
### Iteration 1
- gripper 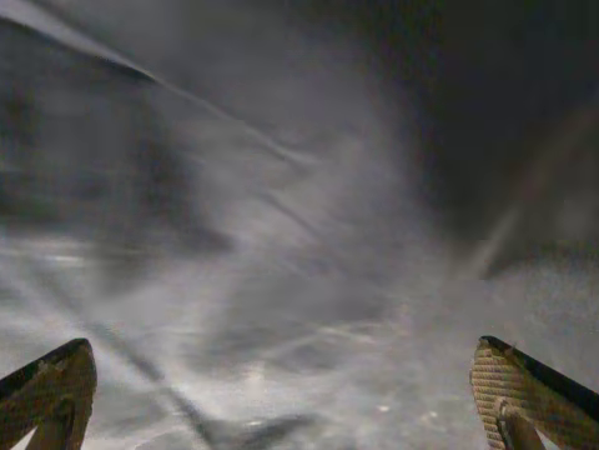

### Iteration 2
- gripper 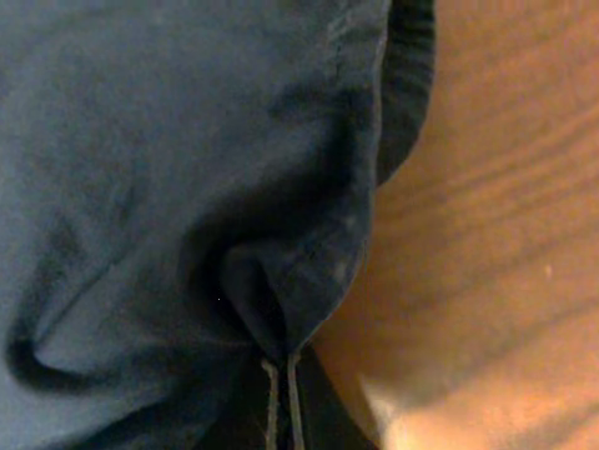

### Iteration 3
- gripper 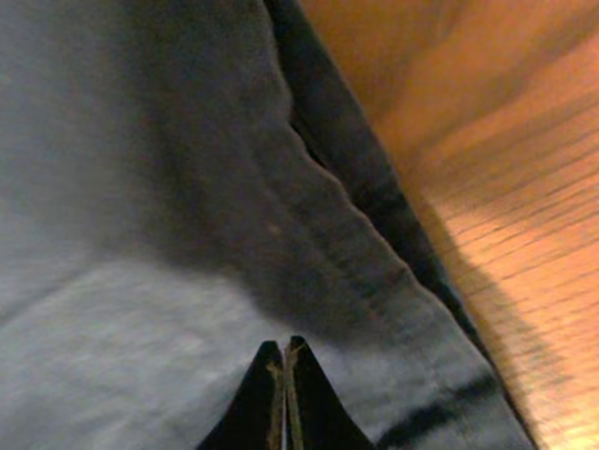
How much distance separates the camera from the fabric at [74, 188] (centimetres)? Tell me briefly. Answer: Roughly 10.3cm from the viewpoint.
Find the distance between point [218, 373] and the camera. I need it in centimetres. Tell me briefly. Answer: That's 11.6cm.
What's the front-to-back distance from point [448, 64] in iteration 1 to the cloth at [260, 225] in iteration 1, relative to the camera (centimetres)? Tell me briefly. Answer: Estimated 2.6cm.
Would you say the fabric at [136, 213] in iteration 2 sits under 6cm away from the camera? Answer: no
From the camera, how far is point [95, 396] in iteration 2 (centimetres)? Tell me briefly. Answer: Its depth is about 11.4cm.
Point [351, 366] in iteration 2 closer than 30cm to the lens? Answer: yes
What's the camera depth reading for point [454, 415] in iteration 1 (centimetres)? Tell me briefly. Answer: Somewhere near 15.2cm.
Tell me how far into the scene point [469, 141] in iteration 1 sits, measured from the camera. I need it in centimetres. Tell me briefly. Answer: I'd estimate 10.3cm.
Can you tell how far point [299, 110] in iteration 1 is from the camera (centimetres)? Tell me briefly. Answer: Point [299, 110] in iteration 1 sits about 10.3cm away.
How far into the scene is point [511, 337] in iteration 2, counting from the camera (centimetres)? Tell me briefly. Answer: I'd estimate 11.1cm.
